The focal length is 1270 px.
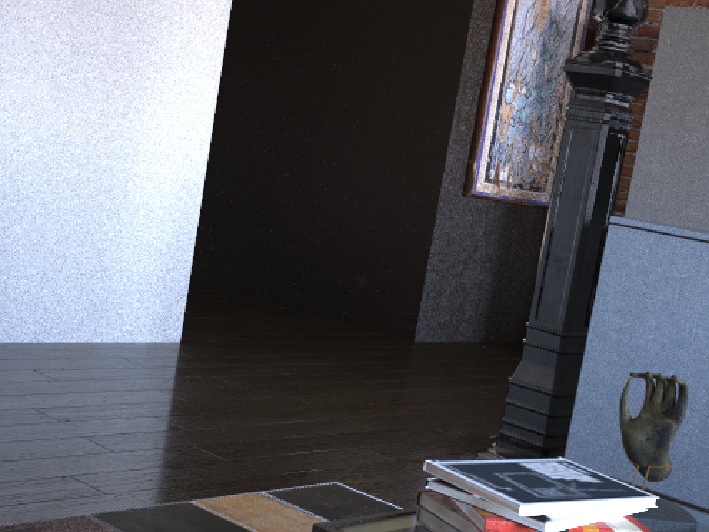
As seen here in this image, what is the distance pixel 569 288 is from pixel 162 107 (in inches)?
77.0

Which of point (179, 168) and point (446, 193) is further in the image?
point (446, 193)

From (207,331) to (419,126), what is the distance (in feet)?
5.17

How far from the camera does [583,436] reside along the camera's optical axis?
11.4ft

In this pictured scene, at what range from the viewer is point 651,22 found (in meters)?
6.78

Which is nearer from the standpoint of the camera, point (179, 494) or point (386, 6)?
point (179, 494)

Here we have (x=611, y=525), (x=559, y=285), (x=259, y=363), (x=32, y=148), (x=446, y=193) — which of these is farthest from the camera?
(x=446, y=193)

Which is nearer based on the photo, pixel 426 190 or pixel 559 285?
pixel 559 285

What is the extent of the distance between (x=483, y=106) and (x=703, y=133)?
1129 millimetres

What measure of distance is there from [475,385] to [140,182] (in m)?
1.62

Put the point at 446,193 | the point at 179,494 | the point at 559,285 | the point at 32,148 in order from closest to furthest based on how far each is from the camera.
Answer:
the point at 179,494
the point at 559,285
the point at 32,148
the point at 446,193

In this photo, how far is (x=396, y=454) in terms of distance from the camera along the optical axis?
12.8ft

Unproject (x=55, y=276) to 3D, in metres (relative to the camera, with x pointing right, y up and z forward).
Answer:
(-1.10, -0.04, 4.74)

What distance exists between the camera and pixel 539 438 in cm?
376

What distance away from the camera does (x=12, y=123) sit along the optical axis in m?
4.50

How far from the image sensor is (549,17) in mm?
6577

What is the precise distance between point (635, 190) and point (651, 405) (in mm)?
4046

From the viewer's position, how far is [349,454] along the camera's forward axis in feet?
12.4

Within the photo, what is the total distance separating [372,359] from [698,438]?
2491 mm

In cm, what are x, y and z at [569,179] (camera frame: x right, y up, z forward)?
(64, 26, 376)

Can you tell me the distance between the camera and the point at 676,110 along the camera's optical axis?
19.3 feet

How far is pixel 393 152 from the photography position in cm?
649

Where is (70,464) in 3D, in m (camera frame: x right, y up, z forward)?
(-0.71, -0.50, 3.22)
